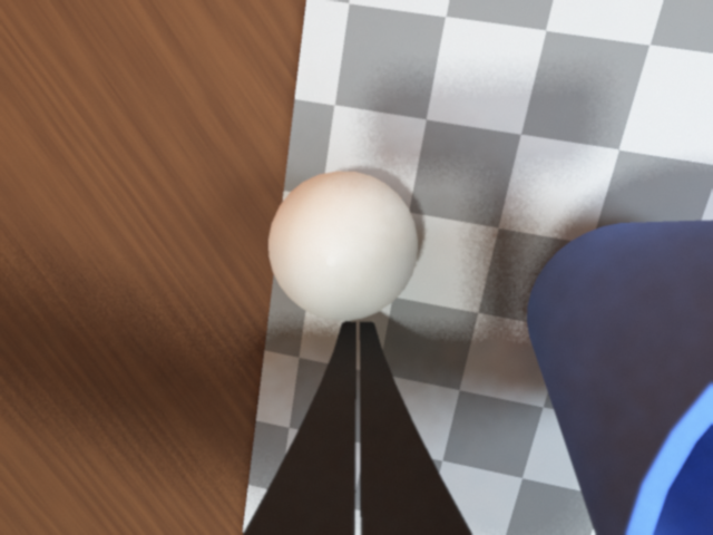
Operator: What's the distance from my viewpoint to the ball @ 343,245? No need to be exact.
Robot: 11 cm
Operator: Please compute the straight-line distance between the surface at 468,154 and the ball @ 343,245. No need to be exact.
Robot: 6 cm
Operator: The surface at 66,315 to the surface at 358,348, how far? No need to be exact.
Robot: 12 cm
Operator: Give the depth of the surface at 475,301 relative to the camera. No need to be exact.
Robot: 15 cm
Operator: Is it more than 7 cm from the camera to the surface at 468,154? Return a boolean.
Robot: True
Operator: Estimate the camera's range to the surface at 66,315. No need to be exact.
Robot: 17 cm
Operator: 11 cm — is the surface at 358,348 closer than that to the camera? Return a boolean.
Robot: False
